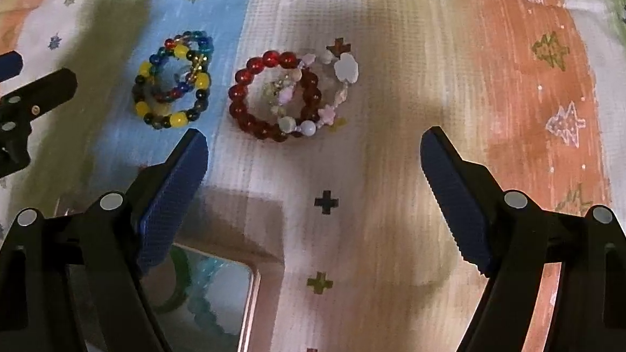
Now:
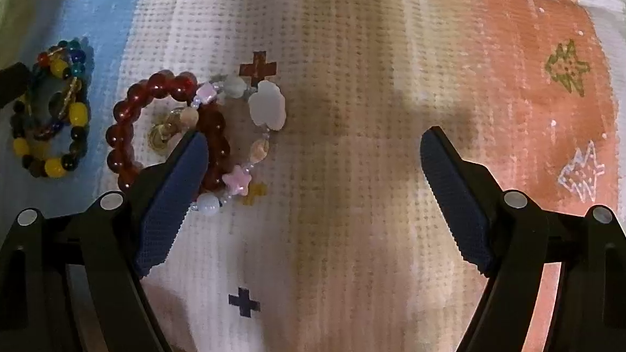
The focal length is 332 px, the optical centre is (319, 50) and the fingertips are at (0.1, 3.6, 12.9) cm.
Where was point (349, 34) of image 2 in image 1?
[397, 25]
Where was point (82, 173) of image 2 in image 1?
[202, 121]
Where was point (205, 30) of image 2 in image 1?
[300, 24]
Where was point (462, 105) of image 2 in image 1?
[471, 70]
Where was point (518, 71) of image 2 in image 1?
[510, 51]
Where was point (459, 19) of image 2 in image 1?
[469, 17]
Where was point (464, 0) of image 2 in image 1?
[472, 5]
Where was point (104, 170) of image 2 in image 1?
[223, 118]
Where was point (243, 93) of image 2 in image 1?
[331, 60]
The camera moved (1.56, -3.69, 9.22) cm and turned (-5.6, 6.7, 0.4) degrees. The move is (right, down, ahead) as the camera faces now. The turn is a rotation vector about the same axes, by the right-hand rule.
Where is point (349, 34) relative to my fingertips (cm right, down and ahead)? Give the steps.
Match in image 1: (397, 25)
Lens distortion: small
Without the rotation = (397, 25) rotated by (5.6, -6.7, -0.4) degrees = (357, -8)
Parallax in y = -8 − 34 = -42 px
Pixels from centre = -8 − 50 = -58 px
Depth = (focal length × move down − pixels from centre × move ahead) ÷ parallax = (332 × (-3.69) − (-58) × 9.22) ÷ (-42) = (-1225.08 − (-534.76)) ÷ (-42) = -690.32 ÷ (-42) = 16.4 cm
Right of the camera = (x − centre x) × depth ÷ focal length = (349 − 319) × 16.4 ÷ 332 = 1.5 cm
Down from the camera = (y − centre y) × depth ÷ focal length = (34 − 50) × 16.4 ÷ 332 = -0.8 cm
Offset = (right, down, depth) − fingertips = (1.5, -0.8, 16.4) − (0.1, 3.6, 12.9) = (1.4, -4.4, 3.5) cm
Is that point where the fingertips would close? no
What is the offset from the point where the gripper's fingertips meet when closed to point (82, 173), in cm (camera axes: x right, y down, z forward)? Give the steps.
Match in image 1: (202, 121)
Lens distortion: too large to triangulate
Depth ≈ 14.0 cm
Right of the camera ≈ -13.2 cm
Down from the camera ≈ 6.8 cm
Offset = (right, down, depth) − fingertips = (-13.2, 6.8, 14.0) − (0.1, 3.6, 12.9) = (-13.3, 3.2, 1.1) cm
Is that point where the fingertips would close? no
